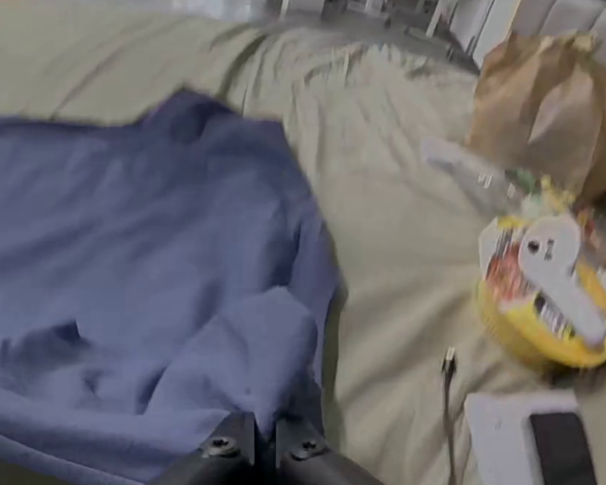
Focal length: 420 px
Operator: The spot at <344, 426> or the spot at <95, 230>: which one is farther away from the camera?
Robot: spot at <95, 230>
Operator: The spot at <113, 91> or the spot at <363, 398>: which one is farther away from the camera?
Robot: spot at <113, 91>
Operator: The spot at <236, 103> or the spot at <243, 212>: which one is farther away from the camera?
Robot: spot at <236, 103>
Operator: The spot at <536, 146> is how far from the camera? Give it in millimeters. A rough figure will do. Digits only.
Robot: 574
Operator: What is the distance between the spot at <344, 426> and the spot at <243, 212>, measured point to point? Give it in millimeters. A rough figure will do. Digits only.
Robot: 237
Operator: Estimate the true distance between the spot at <95, 230> and the spot at <536, 146>. Give it in millimeters. A rough figure will do. Digits only.
Robot: 610
